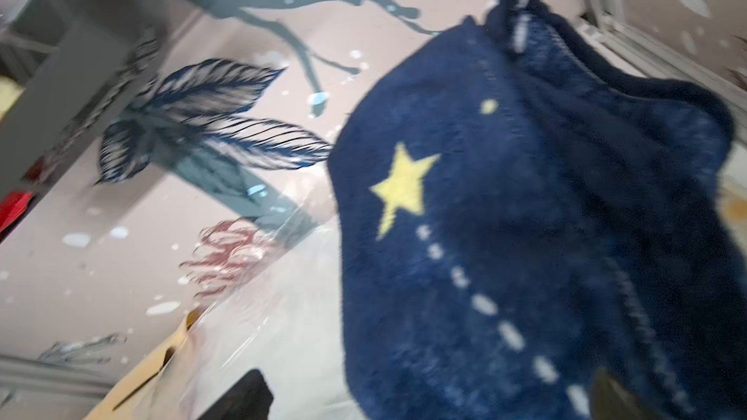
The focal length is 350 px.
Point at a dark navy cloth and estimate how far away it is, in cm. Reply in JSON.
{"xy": [566, 262], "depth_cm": 17.0}
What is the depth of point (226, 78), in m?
0.493
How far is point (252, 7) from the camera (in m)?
0.449
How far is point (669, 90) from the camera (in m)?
0.208
